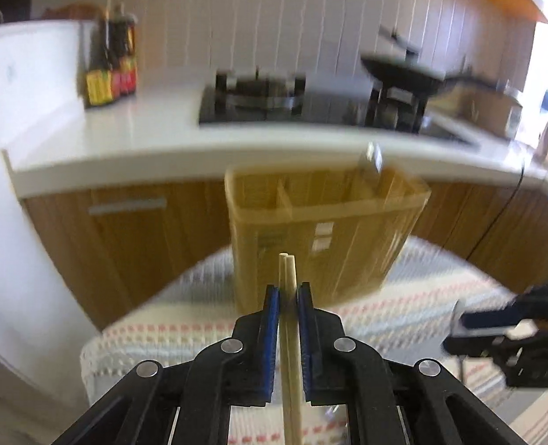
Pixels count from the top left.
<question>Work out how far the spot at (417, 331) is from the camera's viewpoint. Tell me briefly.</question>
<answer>Depth: 0.274m.</answer>
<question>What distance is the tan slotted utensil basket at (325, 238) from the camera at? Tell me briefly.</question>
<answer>0.224m or so.</answer>
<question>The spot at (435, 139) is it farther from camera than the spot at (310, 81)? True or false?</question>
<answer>False.</answer>
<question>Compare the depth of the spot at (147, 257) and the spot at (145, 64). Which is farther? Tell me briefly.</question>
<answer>The spot at (145, 64) is farther.</answer>
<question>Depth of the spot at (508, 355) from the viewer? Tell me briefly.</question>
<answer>The camera is 0.125m from the spot at (508, 355).</answer>
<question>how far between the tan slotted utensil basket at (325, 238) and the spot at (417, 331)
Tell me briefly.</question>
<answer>That's roughly 0.180m.</answer>
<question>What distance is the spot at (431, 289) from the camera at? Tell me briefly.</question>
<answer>The spot at (431, 289) sits about 0.324m away.</answer>
